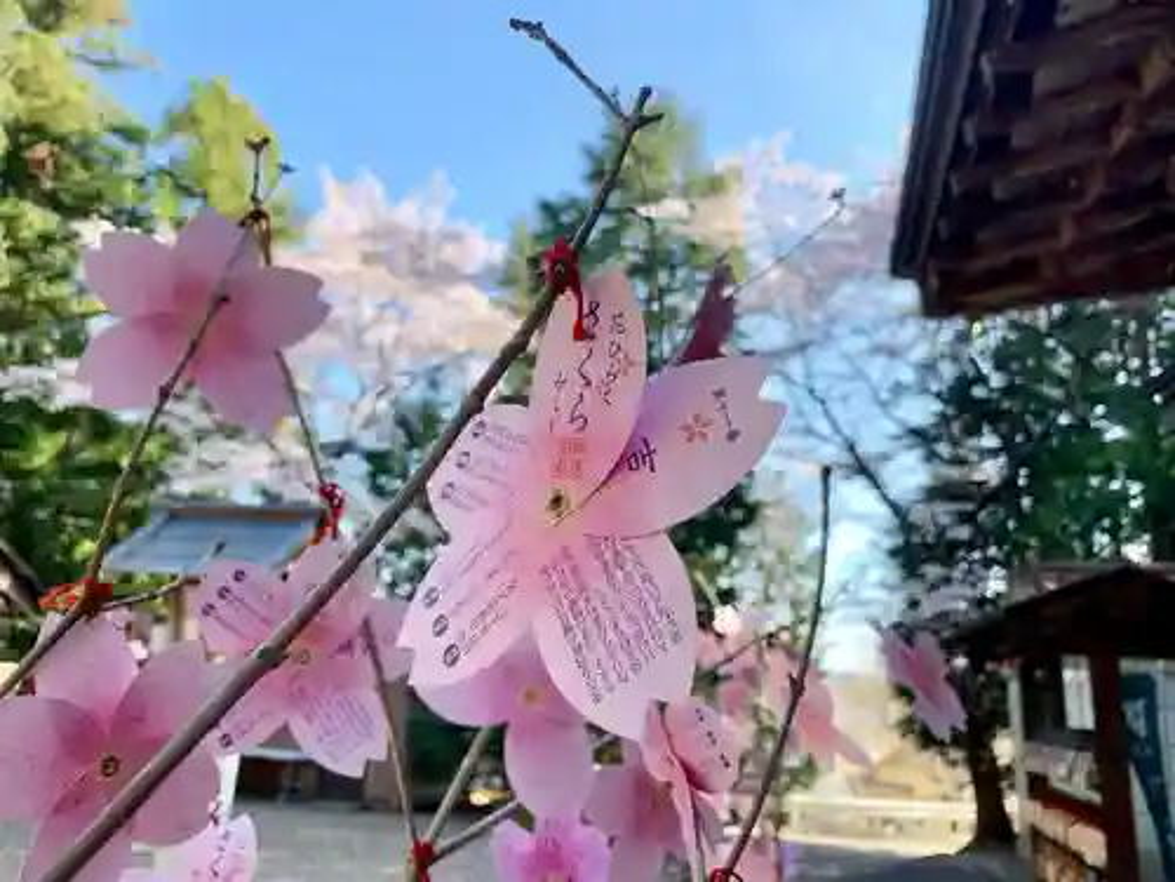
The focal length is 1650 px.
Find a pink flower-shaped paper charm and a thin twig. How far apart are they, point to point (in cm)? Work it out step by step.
Pink flower-shaped paper charm: at (586, 513), depth ≈ 50.8 cm
Thin twig: at (365, 626), depth ≈ 63.8 cm
Offset across the image ≈ 9.9 cm
Depth offset = 63.8 − 50.8 = 13.0 cm
Total distance = √(offset across the image² + depth offset²) = √(9.9² + 13.0²) = 16.3 cm
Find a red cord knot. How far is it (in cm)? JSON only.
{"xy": [567, 281], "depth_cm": 51.0}
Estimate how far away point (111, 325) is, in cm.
62.0
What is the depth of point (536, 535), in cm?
51.1
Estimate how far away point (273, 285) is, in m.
0.618
